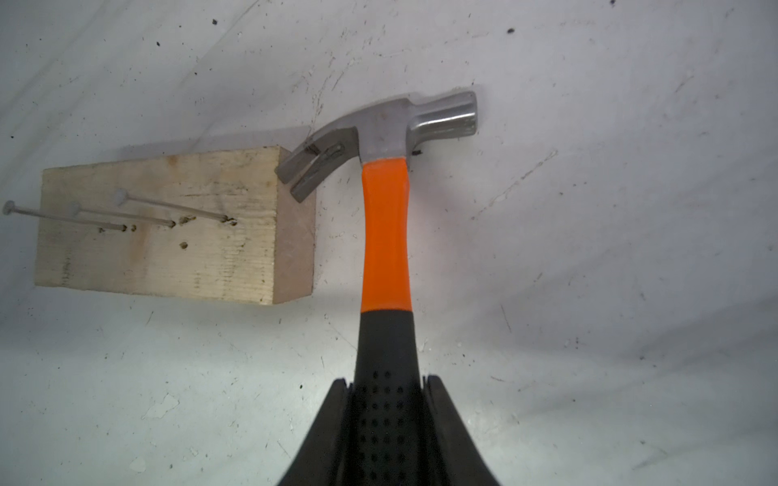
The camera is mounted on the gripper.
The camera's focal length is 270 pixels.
**How much length does the pale wooden block have?**
16.3 cm

